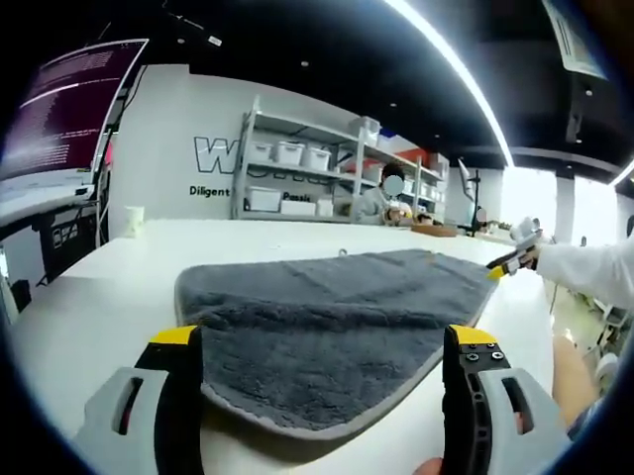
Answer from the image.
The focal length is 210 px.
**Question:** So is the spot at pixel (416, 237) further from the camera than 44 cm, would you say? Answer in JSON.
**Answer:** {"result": true}

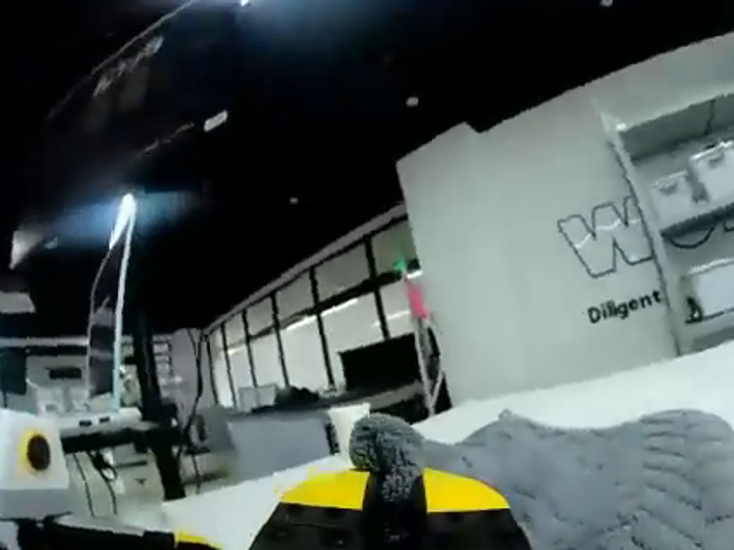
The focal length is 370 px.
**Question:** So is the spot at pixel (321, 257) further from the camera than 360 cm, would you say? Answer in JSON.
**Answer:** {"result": true}

